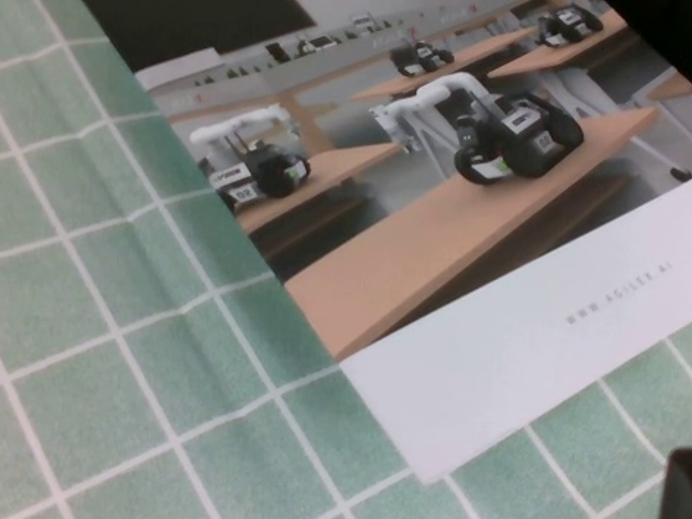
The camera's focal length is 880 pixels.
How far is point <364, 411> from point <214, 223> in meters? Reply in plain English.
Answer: Looks like 0.103 m.
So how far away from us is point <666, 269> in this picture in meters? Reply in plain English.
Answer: Around 0.324 m.
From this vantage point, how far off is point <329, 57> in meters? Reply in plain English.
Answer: Looks like 0.364 m.
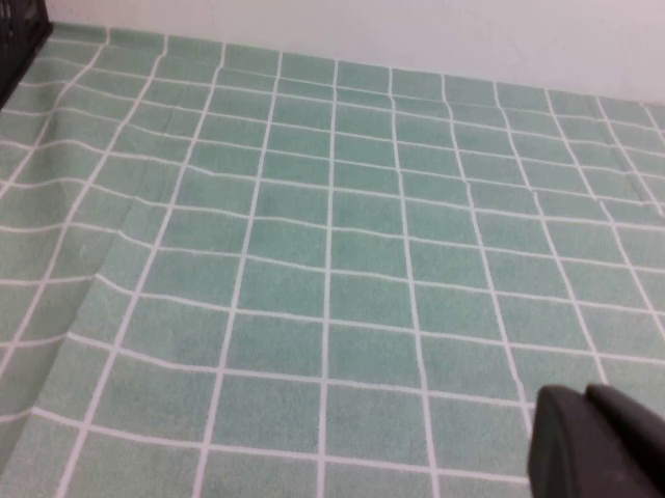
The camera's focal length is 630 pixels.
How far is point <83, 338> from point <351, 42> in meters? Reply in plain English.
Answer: Looks like 0.357 m.
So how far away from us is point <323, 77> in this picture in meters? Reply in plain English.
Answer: Around 0.518 m.
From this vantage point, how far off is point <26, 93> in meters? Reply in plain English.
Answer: Looks like 0.436 m.
